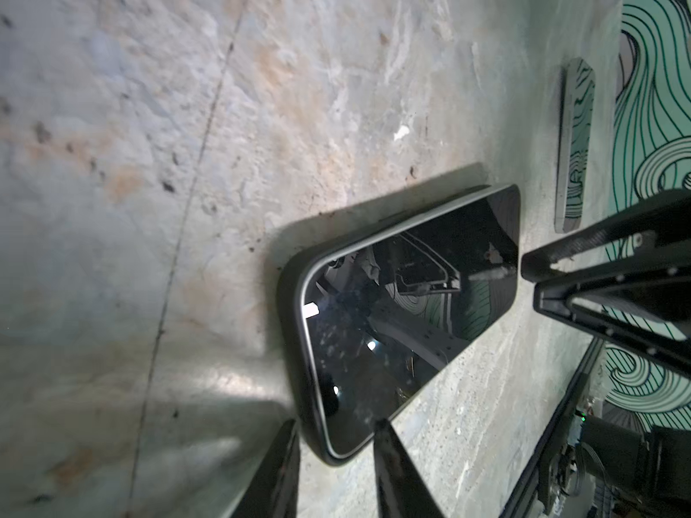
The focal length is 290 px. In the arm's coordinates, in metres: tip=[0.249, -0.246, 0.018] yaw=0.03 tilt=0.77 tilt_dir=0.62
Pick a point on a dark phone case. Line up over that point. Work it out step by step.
Dark phone case: at (293, 276)
Going straight down, the gripper lands at: (328, 431)
Error right in the image ≈ -0.012 m
Error up in the image ≈ 0.048 m
Image right, in the arm's axes = (cos(yaw), sin(yaw)) = (cos(0.03), sin(0.03)) = (1.000, 0.030)
Image up, in the arm's axes = (-sin(yaw), cos(yaw)) = (-0.030, 1.000)
Move = error right × image right + error up × image up = -0.012 × (1.000, 0.030) + 0.048 × (-0.030, 1.000) = (-0.013, 0.048) m
New position = tip + move = (0.249, -0.246) + (-0.013, 0.048) = (0.236, -0.198) m
Distance to move = √((-0.013)² + 0.048²) = 0.050 m
Lined up before moving (within 0.02 m)? 0.050 ≥ 0.02, so no
